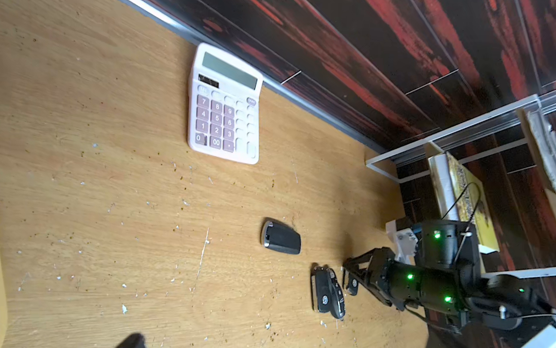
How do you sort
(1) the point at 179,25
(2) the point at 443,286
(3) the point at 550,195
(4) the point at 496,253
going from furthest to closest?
(4) the point at 496,253, (3) the point at 550,195, (1) the point at 179,25, (2) the point at 443,286

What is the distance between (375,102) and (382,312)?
0.447 m

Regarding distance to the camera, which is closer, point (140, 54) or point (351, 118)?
point (140, 54)

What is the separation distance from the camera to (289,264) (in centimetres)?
47.2

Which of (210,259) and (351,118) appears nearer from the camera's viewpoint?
(210,259)

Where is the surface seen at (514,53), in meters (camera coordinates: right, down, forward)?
(0.460, -0.219, 0.560)

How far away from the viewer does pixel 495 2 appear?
45.5 cm

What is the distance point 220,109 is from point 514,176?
29.73 inches

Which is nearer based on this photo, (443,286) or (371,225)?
(443,286)

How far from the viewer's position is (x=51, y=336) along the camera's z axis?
248 millimetres

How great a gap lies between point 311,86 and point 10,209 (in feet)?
1.713

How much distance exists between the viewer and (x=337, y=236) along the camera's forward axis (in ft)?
1.925

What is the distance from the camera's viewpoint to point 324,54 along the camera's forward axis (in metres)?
0.547

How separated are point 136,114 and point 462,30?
0.539 meters

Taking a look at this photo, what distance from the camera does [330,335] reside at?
1.607 ft

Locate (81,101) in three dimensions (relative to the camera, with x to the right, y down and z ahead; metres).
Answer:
(-0.215, -0.074, 0.325)

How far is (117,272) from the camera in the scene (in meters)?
0.297

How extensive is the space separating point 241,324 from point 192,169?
204mm

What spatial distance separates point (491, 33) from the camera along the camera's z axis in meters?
0.510

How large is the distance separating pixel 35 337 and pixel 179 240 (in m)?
0.148

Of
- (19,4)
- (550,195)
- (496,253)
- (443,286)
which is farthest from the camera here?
(496,253)

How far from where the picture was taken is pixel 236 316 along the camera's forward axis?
0.377 m

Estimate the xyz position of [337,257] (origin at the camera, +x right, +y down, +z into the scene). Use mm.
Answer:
(119, 156, 569)
